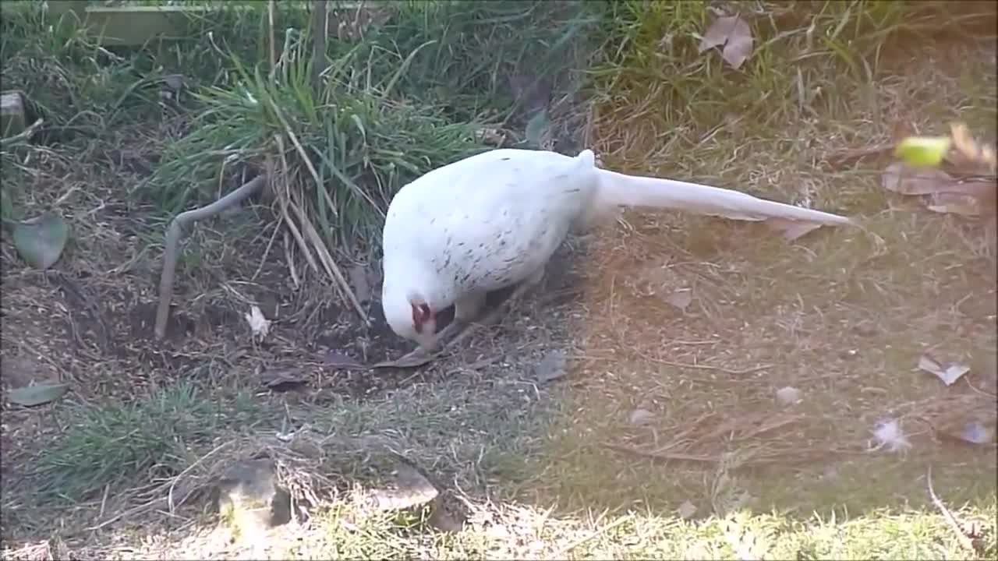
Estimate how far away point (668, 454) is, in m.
9.099
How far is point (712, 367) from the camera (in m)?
9.246
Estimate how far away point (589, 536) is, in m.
8.977
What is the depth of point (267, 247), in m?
9.624
